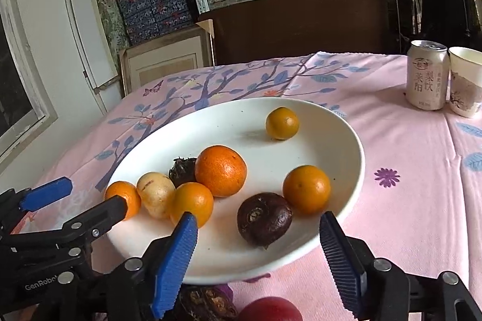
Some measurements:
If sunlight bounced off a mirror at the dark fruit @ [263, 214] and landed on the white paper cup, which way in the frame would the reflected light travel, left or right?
right
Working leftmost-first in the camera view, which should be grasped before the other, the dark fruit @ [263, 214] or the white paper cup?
the dark fruit
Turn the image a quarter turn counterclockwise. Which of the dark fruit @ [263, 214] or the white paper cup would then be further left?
the white paper cup
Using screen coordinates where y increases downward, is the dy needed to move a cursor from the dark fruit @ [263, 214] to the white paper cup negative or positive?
negative
